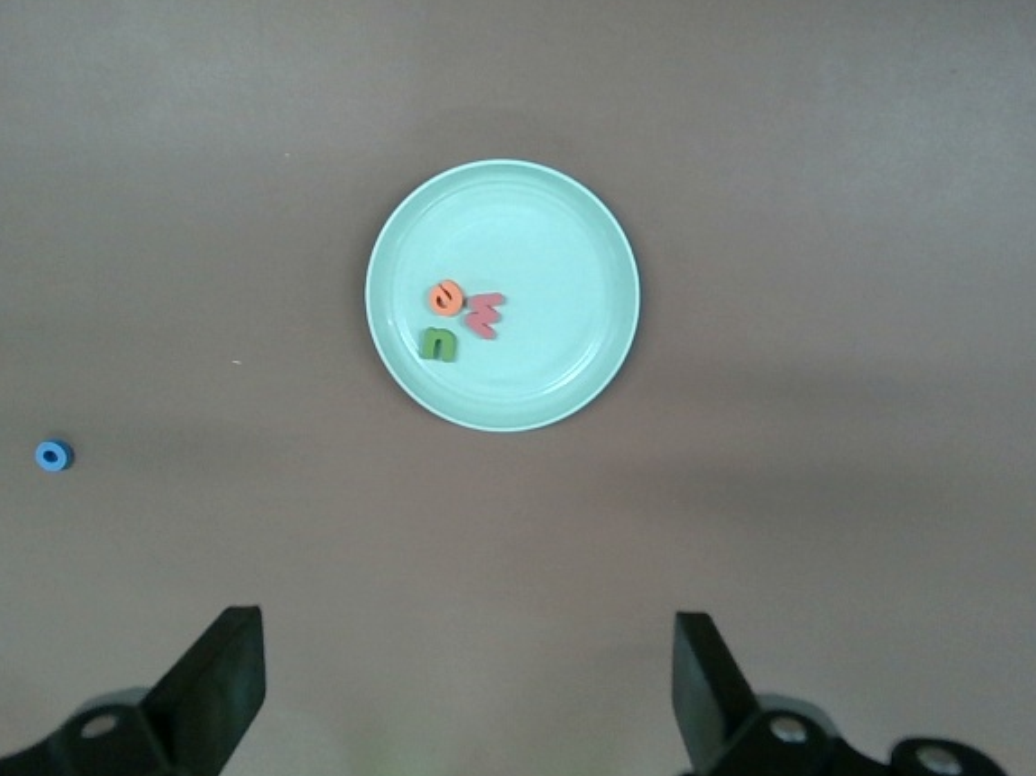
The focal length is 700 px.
[request] Would a 370 millimeters slot accommodate the blue plate widthwise? (Y/N)
[reply] Y
